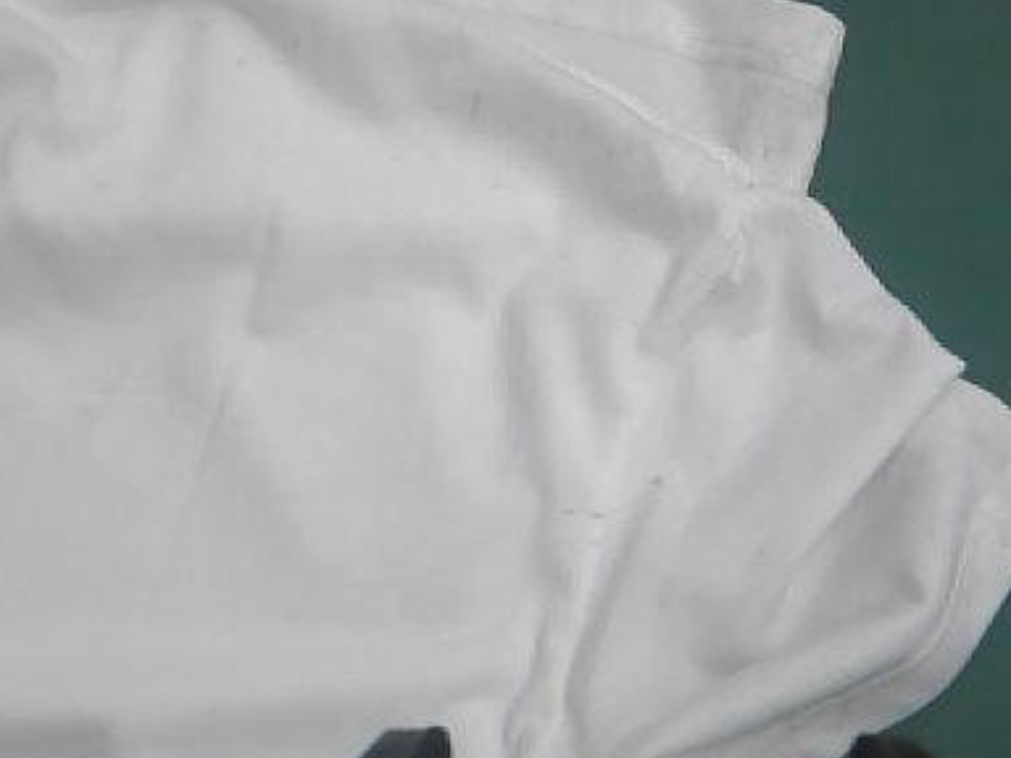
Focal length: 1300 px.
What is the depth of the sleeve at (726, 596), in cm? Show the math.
Actual span ≈ 9.8 cm
Edges: (609, 540), (932, 695)
Apparent span = sqrt((932 - 609)^2 + (695 - 540)^2) = 358 px
Distance from the camera = focal length * actual span / apparent span = 1300 * 9.8 / 358 = 35.6 cm
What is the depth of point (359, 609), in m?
0.360
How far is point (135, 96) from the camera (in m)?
0.391
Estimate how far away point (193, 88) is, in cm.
39.1
